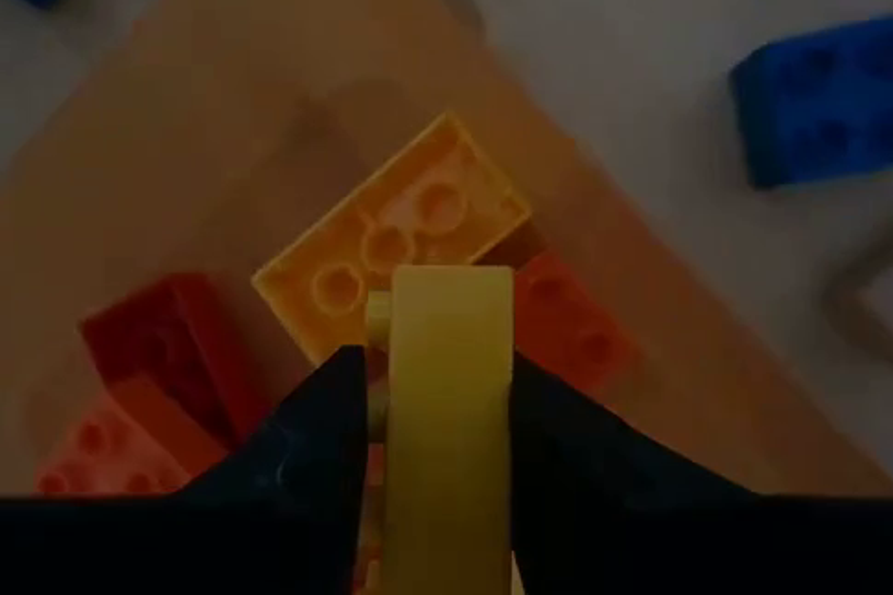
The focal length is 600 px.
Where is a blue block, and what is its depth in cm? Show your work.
Position in the image: (836, 89)
Endpoints: (825, 32), (855, 174)
Apparent span = sqrt((855 - 825)^2 + (174 - 32)^2) = 145 px
Physical span: about 3.2 cm
Distance = focal length * physical span / apparent span = 600 * 3.2 / 145 = 13.2 cm
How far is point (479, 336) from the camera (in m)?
0.09
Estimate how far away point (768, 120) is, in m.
0.14
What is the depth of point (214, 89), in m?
0.18
